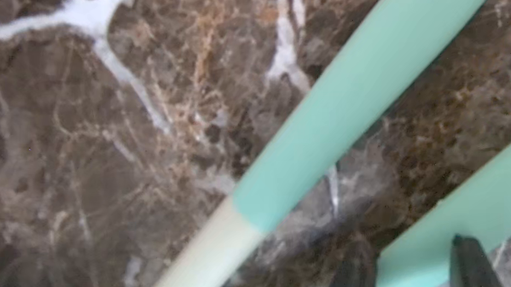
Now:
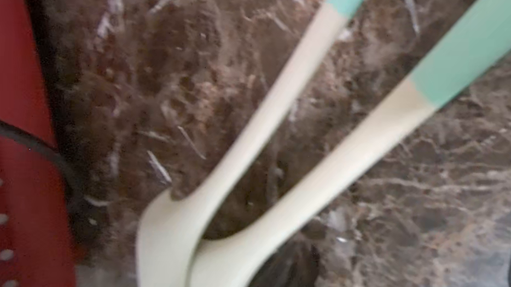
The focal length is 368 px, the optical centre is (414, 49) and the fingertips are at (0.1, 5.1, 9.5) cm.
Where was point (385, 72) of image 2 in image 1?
[284, 244]
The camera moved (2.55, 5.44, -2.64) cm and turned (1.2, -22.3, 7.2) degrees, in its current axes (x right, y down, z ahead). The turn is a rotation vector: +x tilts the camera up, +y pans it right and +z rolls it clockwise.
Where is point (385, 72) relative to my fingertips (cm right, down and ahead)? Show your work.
Same point in image 1: (284, 244)
Lens distortion: small
Without the rotation = (284, 244) rotated by (-1.2, 22.3, -7.2) degrees = (456, 250)
Disparity in y = 250 - 72 = 178 px
Pixels from centre = 250 - 49 = 201 px
Depth = (focal length · move down - pixels from centre · move ahead) / disparity = (368 · 5.44 - 201 · (-2.64)) / 178 = (2001.92 - (-530.64)) / 178 = 2532.56 / 178 = 14.2 cm
Right of the camera = (x - centre x) · depth / focal length = (385 - 414) · 14.2 / 368 = -1.1 cm
Down from the camera = (y - centre y) · depth / focal length = (72 - 49) · 14.2 / 368 = 0.9 cm
From the fingertips = (right, down, depth) - fingertips = (-1.1, 0.9, 14.2) - (0.1, 5.1, 9.5) = (-1.2, -4.2, 4.7) cm
Between the fingers? no
